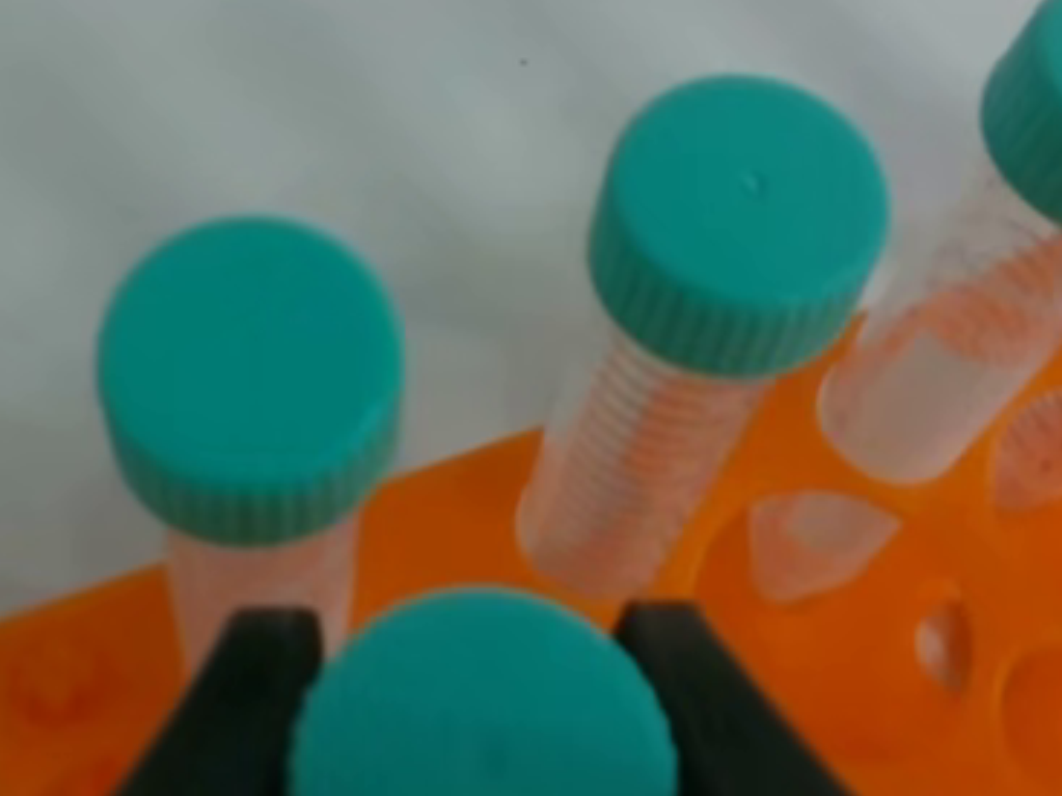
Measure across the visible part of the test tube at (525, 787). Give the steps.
Actual size ≈ 2.1 cm
Opposite edges: (285, 787), (678, 787)
Size in pixels = 678 − 285 = 393 px
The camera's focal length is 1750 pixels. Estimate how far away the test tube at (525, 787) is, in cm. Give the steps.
Distance from the camera = focal length × actual size / size in pixels = 1750 × 2.1 / 393 = 9.4 cm
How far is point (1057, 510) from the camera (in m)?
0.20
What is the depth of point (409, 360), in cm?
25.3
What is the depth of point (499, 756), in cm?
9.3
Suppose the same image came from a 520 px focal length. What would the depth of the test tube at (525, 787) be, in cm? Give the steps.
Distance from the camera = focal length × actual size / size in pixels = 520 × 2.1 / 393 = 2.8 cm
